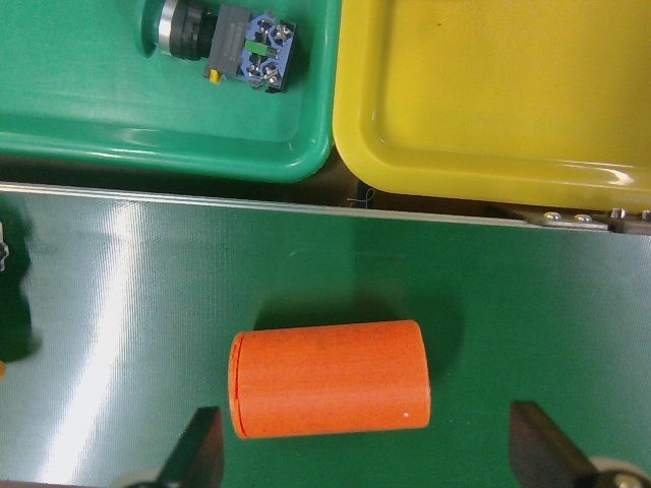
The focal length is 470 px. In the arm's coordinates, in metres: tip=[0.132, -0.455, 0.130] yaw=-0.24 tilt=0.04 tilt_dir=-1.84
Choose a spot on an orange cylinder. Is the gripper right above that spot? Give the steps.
Orange cylinder: pixel (329, 377)
Where the gripper would land: (357, 378)
Gap right in the image ≈ -0.011 m
Gap up in the image ≈ 0.000 m
Image right, in the arm's axes = (cos(yaw), sin(yaw)) = (cos(-0.24), sin(-0.24)) = (0.971, -0.238)
Image up, in the arm's axes = (-sin(yaw), cos(yaw)) = (0.238, 0.971)
Move = gap right × image right + gap up × image up = -0.011 × (0.971, -0.238) + 0.000 × (0.238, 0.971) = (-0.011, 0.003) m
Target = tip + move = (0.132, -0.455) + (-0.011, 0.003) = (0.121, -0.452) m
Length of the move = √((-0.011)² + 0.003²) = 0.011 m
Lined up (within 0.02 m)? 0.011 < 0.02, so yes
